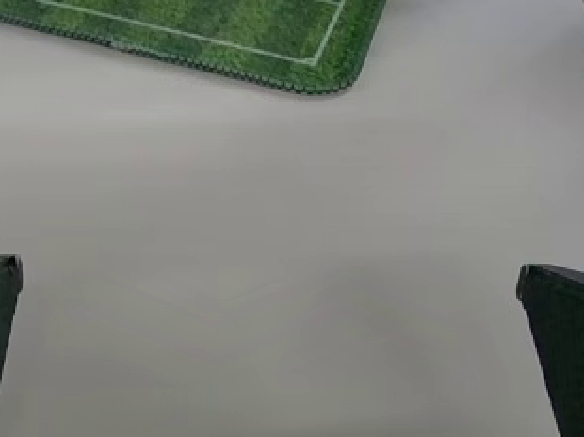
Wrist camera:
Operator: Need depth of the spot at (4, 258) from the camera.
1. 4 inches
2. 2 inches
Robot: 1
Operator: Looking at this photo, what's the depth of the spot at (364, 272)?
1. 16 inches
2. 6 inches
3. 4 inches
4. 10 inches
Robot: 2
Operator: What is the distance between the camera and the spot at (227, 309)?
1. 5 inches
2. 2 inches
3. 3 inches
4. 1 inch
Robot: 1
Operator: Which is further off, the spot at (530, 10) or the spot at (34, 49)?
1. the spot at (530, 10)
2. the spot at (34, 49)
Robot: 1
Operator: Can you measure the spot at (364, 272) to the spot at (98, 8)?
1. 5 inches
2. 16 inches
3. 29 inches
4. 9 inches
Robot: 1
